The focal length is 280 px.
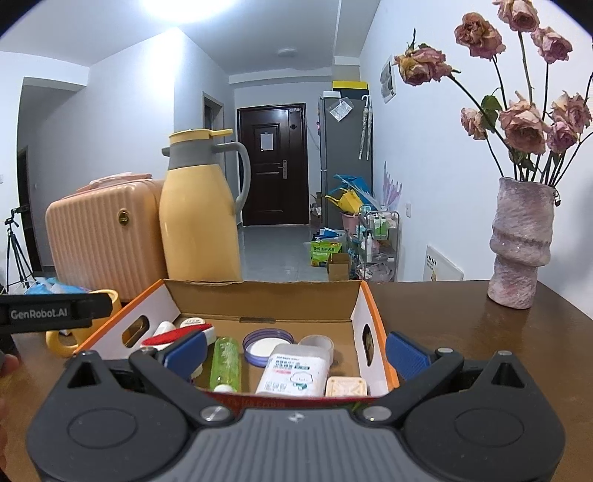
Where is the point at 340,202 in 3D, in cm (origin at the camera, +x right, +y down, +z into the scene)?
(40.8, -62.4, 255.6)

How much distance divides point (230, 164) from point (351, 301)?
4.181 m

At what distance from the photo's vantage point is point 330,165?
2.745 metres

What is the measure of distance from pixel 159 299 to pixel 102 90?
10.916 ft

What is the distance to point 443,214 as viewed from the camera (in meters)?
1.181

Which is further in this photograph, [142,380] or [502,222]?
[502,222]

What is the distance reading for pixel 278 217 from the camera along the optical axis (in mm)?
4556

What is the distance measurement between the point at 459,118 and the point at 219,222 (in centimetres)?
107.3

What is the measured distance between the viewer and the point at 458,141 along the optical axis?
936mm

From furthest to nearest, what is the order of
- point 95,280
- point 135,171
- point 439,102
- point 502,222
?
point 135,171, point 439,102, point 95,280, point 502,222

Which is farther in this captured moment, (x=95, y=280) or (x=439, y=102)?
(x=439, y=102)

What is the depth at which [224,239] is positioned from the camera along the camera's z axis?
0.449 metres

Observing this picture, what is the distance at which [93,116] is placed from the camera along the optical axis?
7.085 ft

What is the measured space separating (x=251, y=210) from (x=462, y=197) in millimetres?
3927

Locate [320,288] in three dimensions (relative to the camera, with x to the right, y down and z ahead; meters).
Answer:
(0.033, 0.029, 0.401)

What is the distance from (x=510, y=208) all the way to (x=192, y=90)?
3301mm

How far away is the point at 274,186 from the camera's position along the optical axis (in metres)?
4.387

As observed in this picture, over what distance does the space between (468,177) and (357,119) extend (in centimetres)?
203.0

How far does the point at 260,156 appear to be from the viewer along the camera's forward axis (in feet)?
13.929

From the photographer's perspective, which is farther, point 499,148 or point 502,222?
point 499,148

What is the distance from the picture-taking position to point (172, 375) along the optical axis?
0.229 feet

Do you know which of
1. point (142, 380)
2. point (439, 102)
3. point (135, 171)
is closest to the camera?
point (142, 380)

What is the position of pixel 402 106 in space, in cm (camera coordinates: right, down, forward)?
(71.9, -110.5, 155.4)
